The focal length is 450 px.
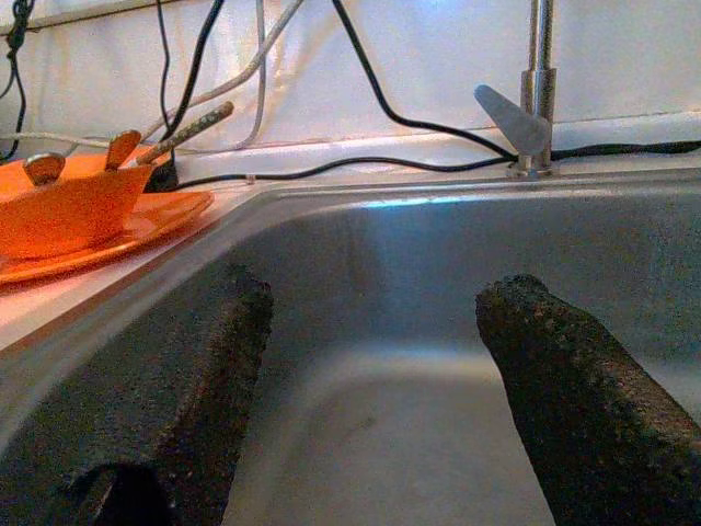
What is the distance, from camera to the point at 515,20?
39.3cm

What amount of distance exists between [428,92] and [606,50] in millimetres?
157

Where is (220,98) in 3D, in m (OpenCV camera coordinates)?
(-0.139, -0.172, 0.480)

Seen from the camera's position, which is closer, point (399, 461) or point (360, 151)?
point (399, 461)

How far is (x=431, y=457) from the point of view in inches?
13.44

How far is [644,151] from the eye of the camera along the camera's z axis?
39.0cm

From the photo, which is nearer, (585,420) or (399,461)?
(585,420)

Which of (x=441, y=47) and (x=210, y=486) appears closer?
(x=210, y=486)

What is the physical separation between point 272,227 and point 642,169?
1.048ft

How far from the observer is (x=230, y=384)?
74mm

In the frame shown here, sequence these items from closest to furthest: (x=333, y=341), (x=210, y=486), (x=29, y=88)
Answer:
(x=210, y=486) < (x=333, y=341) < (x=29, y=88)

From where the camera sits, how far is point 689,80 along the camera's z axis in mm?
379

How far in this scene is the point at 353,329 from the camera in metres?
0.419

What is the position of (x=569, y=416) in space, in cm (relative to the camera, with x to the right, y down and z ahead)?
(3.5, 2.6, 7.0)

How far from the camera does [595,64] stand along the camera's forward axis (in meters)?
0.391

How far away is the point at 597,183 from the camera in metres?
0.348

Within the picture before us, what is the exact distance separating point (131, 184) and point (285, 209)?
126mm

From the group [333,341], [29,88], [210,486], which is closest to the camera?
[210,486]

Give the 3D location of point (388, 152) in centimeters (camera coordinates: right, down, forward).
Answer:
(4.1, -10.7, 45.6)

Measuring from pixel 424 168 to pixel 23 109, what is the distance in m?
0.522

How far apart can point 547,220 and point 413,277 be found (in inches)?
4.81

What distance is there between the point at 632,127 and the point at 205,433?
1.497 ft

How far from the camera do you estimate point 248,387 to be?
0.084 meters
